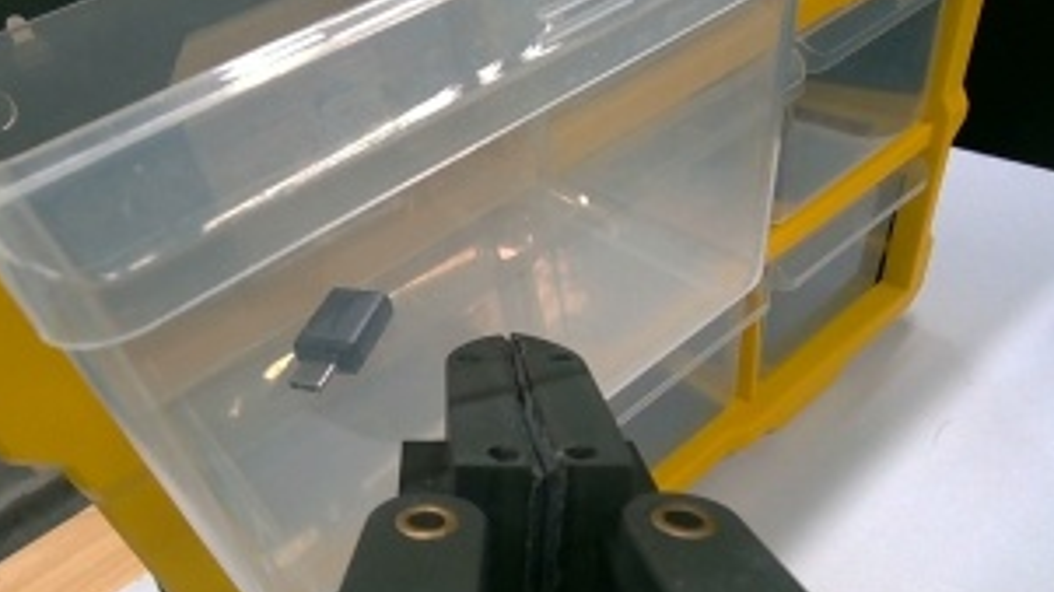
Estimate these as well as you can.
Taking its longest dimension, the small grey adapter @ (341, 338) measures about 0.024 m.
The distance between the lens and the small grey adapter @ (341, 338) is 0.145 m.
